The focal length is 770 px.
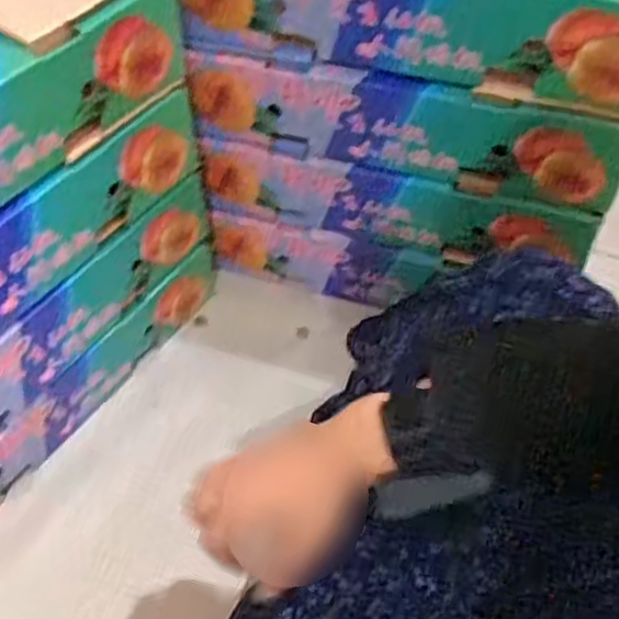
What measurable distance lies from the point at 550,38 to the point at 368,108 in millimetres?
156

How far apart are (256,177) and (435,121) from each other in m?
0.197

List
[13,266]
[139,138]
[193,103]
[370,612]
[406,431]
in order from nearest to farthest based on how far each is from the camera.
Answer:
[406,431] < [370,612] < [13,266] < [139,138] < [193,103]

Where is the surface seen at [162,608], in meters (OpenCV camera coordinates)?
(-0.127, 0.260, 0.656)

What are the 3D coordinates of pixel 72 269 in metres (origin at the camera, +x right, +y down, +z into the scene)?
(-0.196, -0.032, 0.641)

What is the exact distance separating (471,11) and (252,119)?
0.223 meters

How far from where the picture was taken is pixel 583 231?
2.218ft

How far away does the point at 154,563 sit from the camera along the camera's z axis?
670 mm

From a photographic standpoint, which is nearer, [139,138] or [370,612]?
[370,612]

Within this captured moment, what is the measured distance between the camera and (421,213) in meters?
0.730

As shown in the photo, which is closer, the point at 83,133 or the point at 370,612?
the point at 370,612

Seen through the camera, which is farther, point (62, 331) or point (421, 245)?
point (421, 245)

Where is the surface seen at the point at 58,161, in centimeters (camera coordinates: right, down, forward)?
(-18.5, -10.8, 57.6)

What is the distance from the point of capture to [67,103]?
0.552 metres

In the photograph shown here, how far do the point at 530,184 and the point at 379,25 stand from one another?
18.6cm

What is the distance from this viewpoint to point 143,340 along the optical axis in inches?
31.56

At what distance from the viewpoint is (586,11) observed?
0.532 metres

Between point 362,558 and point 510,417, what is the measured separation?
0.164m

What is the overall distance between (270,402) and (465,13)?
1.300ft

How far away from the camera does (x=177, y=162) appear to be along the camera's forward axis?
2.256 ft

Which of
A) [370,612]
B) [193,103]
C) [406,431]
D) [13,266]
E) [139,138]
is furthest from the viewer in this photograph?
[193,103]

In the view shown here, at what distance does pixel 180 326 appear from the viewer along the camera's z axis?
831 mm

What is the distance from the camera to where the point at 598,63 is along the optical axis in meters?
0.557
